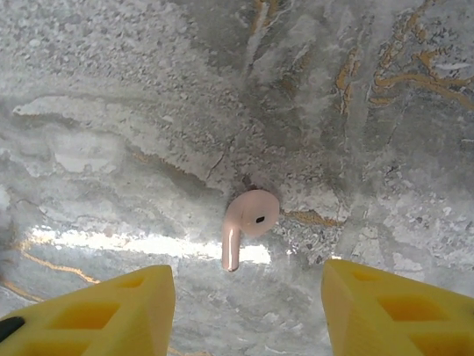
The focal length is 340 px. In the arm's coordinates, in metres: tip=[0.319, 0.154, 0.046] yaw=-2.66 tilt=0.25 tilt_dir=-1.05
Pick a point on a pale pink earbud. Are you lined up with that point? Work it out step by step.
Pale pink earbud: pixel (253, 213)
Going straight down, the gripper lands at: (248, 234)
Gap right in the image ≈ 0.002 m
Gap up in the image ≈ 0.008 m
Image right, in the arm's axes = (cos(yaw), sin(yaw)) = (cos(-2.66), sin(-2.66)) = (-0.886, -0.463)
Image up, in the arm's axes = (-sin(yaw), cos(yaw)) = (0.463, -0.886)
Move = gap right * image right + gap up * image up = 0.002 * (-0.886, -0.463) + 0.008 * (0.463, -0.886) = (0.002, -0.008) m
Target = tip + move = (0.319, 0.154) + (0.002, -0.008) = (0.321, 0.146) m
Length of the move = sqrt(0.002^2 + (-0.008)^2) = 0.008 m
Lined up (within 0.02 m)? 0.008 < 0.02, so yes
